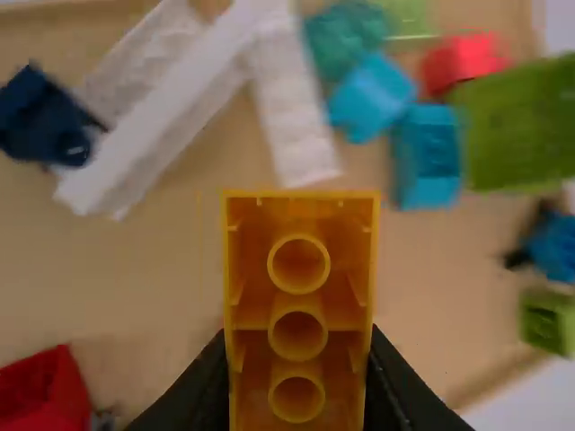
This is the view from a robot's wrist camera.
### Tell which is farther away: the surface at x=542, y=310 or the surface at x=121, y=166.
The surface at x=542, y=310

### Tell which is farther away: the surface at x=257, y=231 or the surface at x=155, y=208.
The surface at x=155, y=208

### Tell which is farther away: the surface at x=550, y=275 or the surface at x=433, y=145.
The surface at x=550, y=275

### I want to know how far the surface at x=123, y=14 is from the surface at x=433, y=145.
About 16.7 cm

